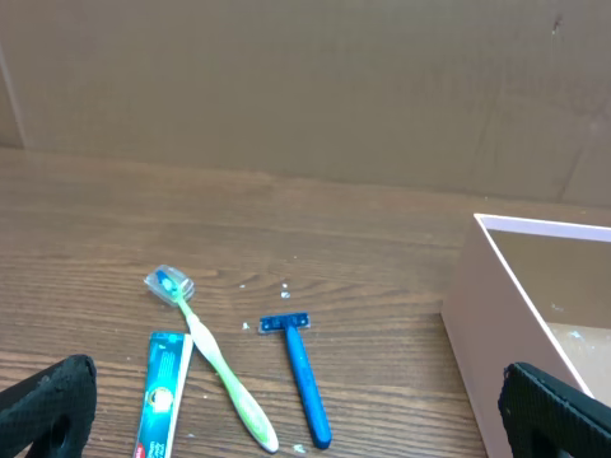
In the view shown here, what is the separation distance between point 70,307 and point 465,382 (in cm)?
31.9

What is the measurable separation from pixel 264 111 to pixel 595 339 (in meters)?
0.457

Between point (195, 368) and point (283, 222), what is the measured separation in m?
0.233

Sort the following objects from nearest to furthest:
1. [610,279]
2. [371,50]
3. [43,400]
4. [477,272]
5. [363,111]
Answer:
1. [43,400]
2. [477,272]
3. [610,279]
4. [371,50]
5. [363,111]

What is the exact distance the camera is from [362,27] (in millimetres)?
511

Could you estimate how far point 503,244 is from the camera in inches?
13.06

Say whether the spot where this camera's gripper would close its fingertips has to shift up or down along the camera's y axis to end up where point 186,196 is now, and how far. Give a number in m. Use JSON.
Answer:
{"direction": "up", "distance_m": 0.076}

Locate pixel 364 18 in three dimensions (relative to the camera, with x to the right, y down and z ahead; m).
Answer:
(0.072, -0.258, 0.506)

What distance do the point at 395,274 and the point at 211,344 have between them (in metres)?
0.202

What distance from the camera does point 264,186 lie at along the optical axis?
0.577 metres

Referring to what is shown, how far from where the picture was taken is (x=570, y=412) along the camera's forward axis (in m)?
0.071

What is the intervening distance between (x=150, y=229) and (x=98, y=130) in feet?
0.785

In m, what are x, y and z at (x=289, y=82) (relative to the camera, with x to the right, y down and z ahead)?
(-0.021, -0.195, 0.550)

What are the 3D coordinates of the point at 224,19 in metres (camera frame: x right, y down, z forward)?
(-0.101, -0.261, 0.512)

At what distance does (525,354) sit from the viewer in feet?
0.751

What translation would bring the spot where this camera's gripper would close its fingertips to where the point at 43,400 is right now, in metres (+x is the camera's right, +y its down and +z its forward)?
(-0.047, -0.002, -0.020)

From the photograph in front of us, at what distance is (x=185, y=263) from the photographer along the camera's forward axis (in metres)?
0.406

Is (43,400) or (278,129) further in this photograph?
(278,129)

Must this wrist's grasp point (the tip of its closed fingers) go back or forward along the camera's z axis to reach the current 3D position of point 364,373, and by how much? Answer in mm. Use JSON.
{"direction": "forward", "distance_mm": 212}

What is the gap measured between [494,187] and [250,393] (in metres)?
0.497

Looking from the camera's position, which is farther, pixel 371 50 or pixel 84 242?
pixel 371 50

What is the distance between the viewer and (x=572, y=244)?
33.1 cm

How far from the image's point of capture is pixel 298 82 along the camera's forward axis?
1.802 feet

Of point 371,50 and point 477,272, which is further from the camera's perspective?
point 371,50

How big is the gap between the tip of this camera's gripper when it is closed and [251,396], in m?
0.205

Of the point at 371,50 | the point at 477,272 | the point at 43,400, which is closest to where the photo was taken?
the point at 43,400

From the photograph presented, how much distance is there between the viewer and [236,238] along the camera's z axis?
455 mm
